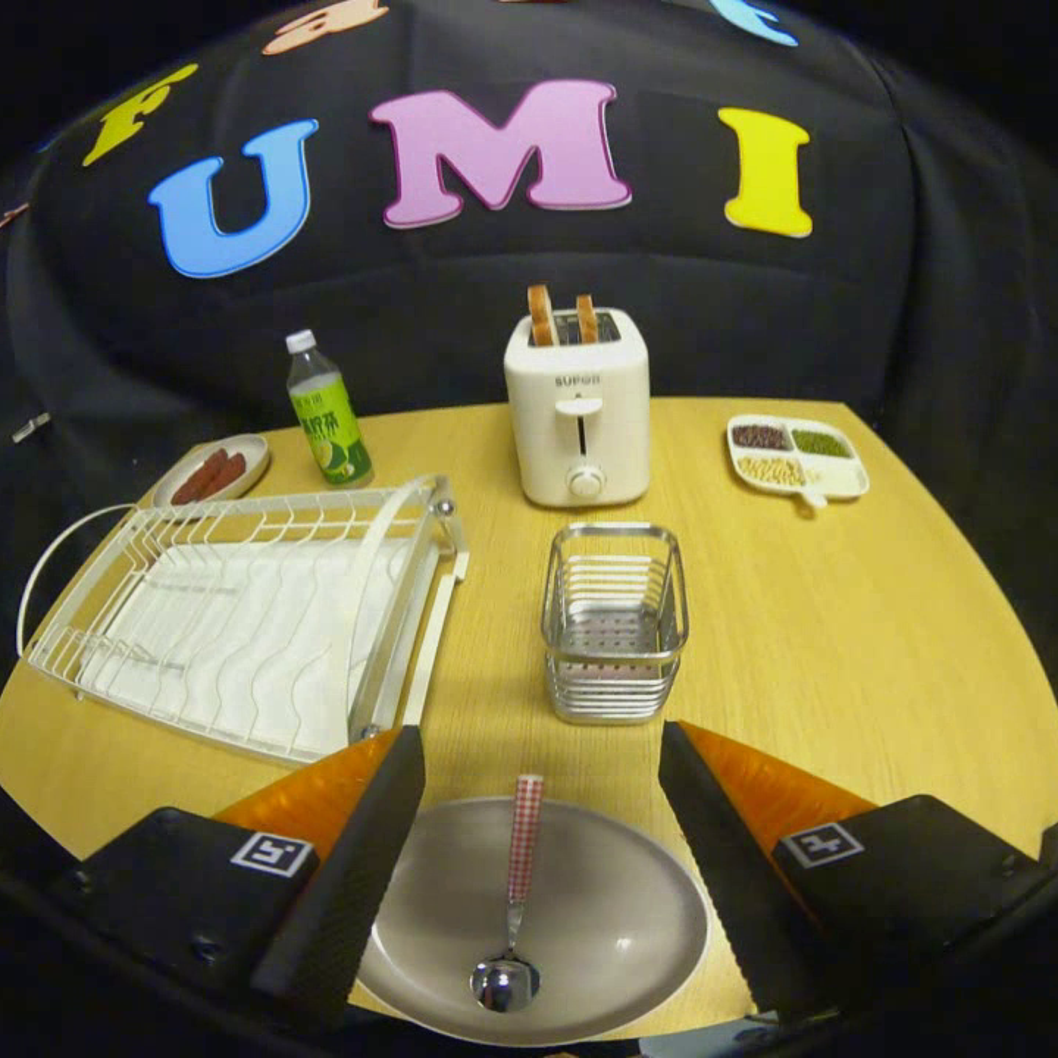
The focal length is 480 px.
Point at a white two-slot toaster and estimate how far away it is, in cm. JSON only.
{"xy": [573, 379], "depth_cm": 34.8}
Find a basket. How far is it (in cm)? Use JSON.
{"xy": [613, 622], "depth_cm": 33.2}
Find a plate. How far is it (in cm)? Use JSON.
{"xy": [247, 443], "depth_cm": 61.2}
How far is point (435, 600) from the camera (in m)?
0.37
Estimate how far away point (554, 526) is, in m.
0.43
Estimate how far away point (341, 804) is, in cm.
9.1
